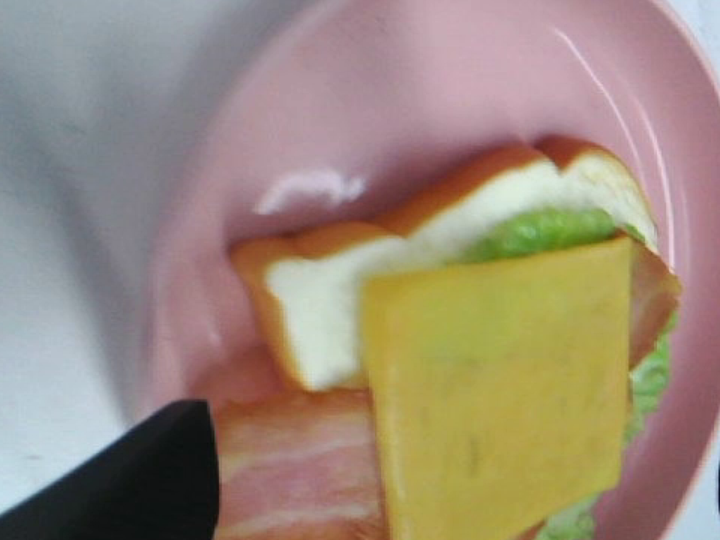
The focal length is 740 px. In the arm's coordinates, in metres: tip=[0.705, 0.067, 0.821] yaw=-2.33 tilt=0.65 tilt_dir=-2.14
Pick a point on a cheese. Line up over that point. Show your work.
Cheese: at (495, 360)
Going straight down, the gripper lands at: (287, 328)
Error right in the image ≈ 0.052 m
Error up in the image ≈ -0.016 m
Image right, in the arm's axes = (cos(yaw), sin(yaw)) = (cos(-2.33), sin(-2.33)) = (-0.688, -0.725)
Image up, in the arm's axes = (-sin(yaw), cos(yaw)) = (0.725, -0.688)
Move = error right * image right + error up * image up = 0.052 * (-0.688, -0.725) + (-0.016) * (0.725, -0.688) = (-0.047, -0.027) m
Target = tip + move = (0.705, 0.067) + (-0.047, -0.027) = (0.658, 0.040) m
Length of the move = sqrt((-0.047)^2 + (-0.027)^2) = 0.054 m
Lined up before the move (within 0.02 m)? 0.054 >= 0.02, so no
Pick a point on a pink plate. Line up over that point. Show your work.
Pink plate: at (462, 47)
Going straight down, the gripper lands at: (287, 328)
Error right in the image ≈ 0.060 m
Error up in the image ≈ 0.066 m
Image right, in the arm's axes = (cos(yaw), sin(yaw)) = (cos(-2.33), sin(-2.33)) = (-0.688, -0.725)
Image up, in the arm's axes = (-sin(yaw), cos(yaw)) = (0.725, -0.688)
Move = error right * image right + error up * image up = 0.060 * (-0.688, -0.725) + 0.066 * (0.725, -0.688) = (0.007, -0.089) m
Target = tip + move = (0.705, 0.067) + (0.007, -0.089) = (0.712, -0.022) m
Length of the move = sqrt(0.007^2 + (-0.089)^2) = 0.089 m
Lined up before the move (within 0.02 m)? 0.089 >= 0.02, so no
